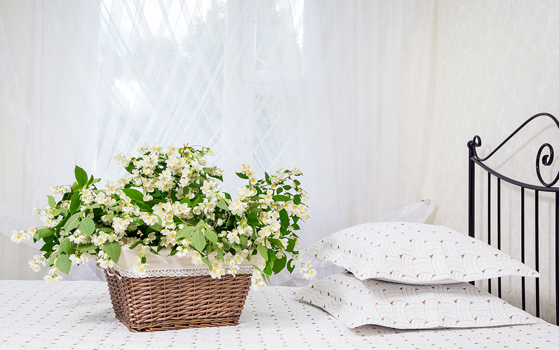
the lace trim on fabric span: 1.2 ft
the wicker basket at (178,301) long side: 1.2 ft
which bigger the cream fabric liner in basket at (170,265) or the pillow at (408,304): the pillow
